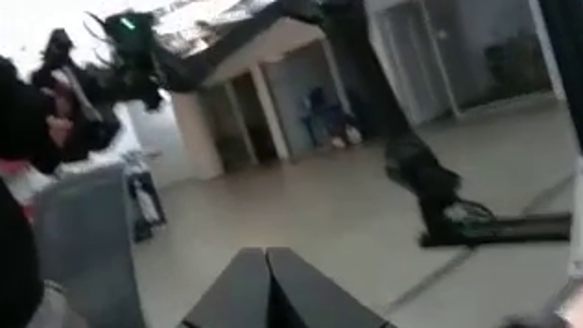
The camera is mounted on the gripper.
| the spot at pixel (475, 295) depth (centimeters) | 286.9 |
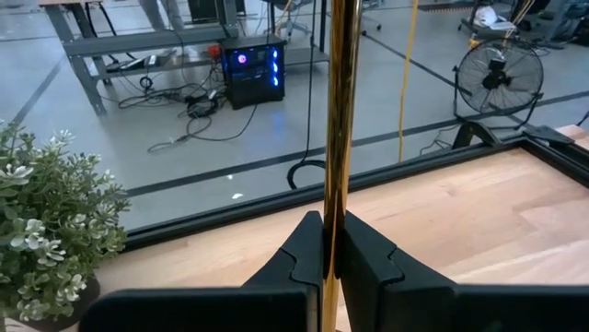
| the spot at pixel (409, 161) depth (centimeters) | 50.5 |
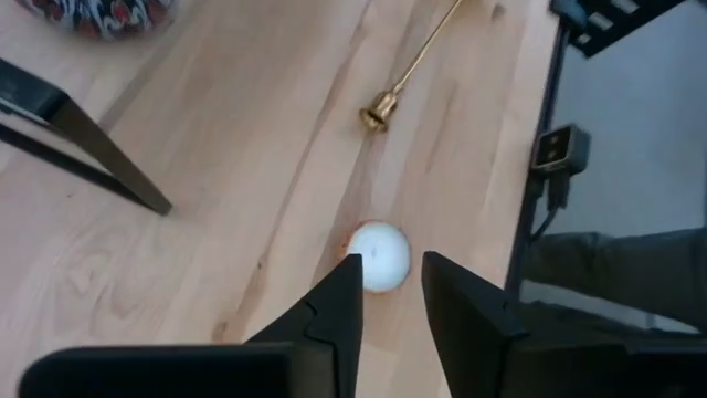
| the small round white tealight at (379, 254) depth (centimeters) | 29.0 |
